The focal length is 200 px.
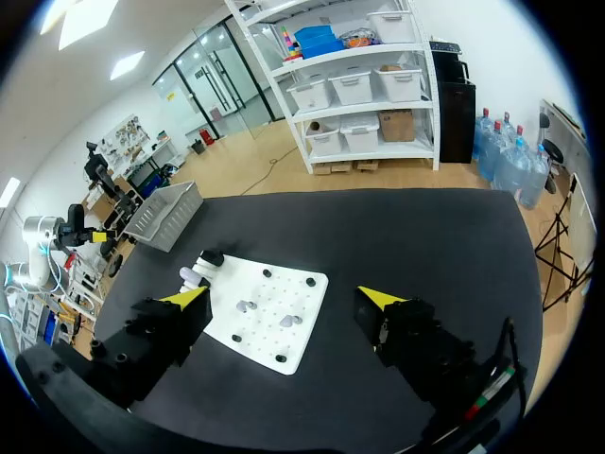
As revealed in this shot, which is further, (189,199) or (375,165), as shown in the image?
(375,165)

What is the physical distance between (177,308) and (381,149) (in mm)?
1679

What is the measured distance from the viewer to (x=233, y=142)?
11.380 ft

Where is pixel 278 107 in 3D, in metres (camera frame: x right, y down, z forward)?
(-0.216, -2.075, 3.251)

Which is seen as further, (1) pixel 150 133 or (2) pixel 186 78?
(1) pixel 150 133

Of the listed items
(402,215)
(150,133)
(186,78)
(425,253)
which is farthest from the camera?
(150,133)

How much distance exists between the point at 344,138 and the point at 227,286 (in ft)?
5.189

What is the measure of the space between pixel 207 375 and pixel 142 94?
207.84 inches

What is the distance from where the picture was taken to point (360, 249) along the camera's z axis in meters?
0.300

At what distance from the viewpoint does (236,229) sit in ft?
1.490

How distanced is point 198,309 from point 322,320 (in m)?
0.206

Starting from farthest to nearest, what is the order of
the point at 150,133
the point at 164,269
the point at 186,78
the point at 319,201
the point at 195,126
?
the point at 195,126
the point at 150,133
the point at 186,78
the point at 164,269
the point at 319,201

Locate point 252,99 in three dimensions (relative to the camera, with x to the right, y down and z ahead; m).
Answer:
(-0.690, -2.234, 3.176)

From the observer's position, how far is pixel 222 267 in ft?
1.247

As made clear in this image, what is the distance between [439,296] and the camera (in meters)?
0.199

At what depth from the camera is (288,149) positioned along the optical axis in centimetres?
238.6

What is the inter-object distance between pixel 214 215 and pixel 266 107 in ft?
11.314

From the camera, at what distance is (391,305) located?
0.072m

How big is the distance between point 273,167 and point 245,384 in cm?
217.2

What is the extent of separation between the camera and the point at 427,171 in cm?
130.2

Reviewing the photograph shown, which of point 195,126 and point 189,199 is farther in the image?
point 195,126

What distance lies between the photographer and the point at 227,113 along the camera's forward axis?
3.627 m

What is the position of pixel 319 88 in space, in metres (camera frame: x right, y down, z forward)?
(0.213, -0.948, 1.199)
